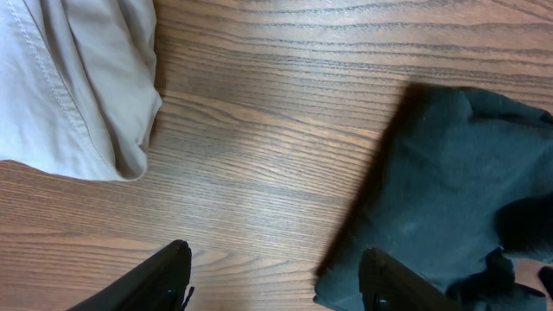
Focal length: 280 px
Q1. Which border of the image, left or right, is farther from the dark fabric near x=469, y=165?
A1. Left

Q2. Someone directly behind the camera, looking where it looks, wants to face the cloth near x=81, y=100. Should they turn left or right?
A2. Left

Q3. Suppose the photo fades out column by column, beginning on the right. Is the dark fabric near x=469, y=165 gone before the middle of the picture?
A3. Yes

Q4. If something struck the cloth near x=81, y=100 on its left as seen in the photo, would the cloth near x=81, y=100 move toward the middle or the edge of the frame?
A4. The middle

